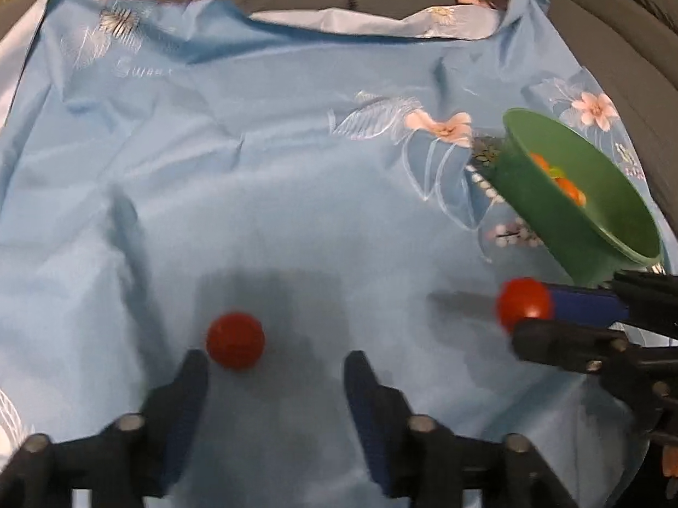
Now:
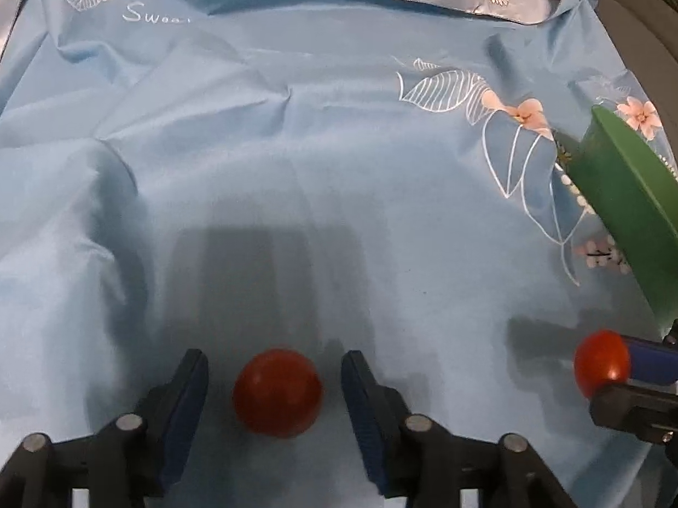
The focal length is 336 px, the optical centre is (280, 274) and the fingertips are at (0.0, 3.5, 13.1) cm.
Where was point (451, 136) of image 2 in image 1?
[377, 156]
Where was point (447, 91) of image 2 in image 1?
[375, 119]
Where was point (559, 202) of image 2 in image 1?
[472, 197]
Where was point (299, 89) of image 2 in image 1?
[249, 136]
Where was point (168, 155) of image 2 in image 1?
[158, 192]
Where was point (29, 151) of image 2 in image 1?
[49, 191]
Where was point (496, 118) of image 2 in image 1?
[415, 137]
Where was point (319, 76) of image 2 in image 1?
[267, 122]
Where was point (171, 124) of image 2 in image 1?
[159, 169]
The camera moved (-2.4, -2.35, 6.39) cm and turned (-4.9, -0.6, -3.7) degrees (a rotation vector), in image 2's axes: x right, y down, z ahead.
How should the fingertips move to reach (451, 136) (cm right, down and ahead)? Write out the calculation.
Match in image 1: (377, 156)
Lens distortion: too large to triangulate
Depth by eye ≈ 20.2 cm
Right of the camera ≈ 12.2 cm
Down from the camera ≈ -9.8 cm
Offset = (right, down, depth) − fingertips = (12.2, -9.8, 20.2) − (0.0, 3.5, 13.1) = (12.2, -13.3, 7.1) cm
Is that point where the fingertips would close? no
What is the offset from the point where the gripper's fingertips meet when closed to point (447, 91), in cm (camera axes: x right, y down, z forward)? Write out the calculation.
Match in image 1: (375, 119)
Lens distortion: too large to triangulate
Depth by eye ≈ 20.2 cm
Right of the camera ≈ 12.6 cm
Down from the camera ≈ -13.8 cm
Offset = (right, down, depth) − fingertips = (12.6, -13.8, 20.2) − (0.0, 3.5, 13.1) = (12.6, -17.3, 7.1) cm
Is that point where the fingertips would close? no
